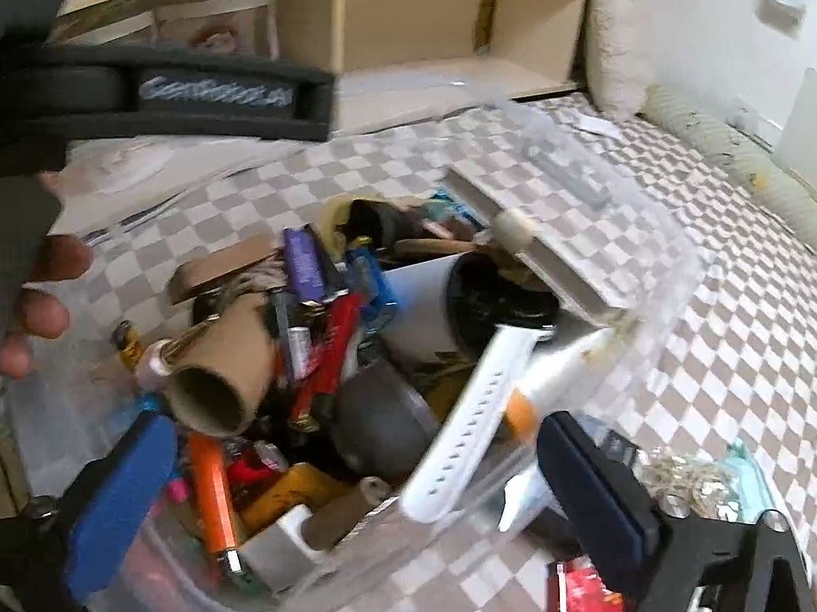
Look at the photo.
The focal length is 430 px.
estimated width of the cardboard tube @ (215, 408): 4.0 centimetres.
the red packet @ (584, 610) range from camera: 22.4 centimetres.
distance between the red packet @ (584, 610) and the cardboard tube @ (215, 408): 30.3 centimetres.
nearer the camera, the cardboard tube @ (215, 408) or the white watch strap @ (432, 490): The white watch strap.
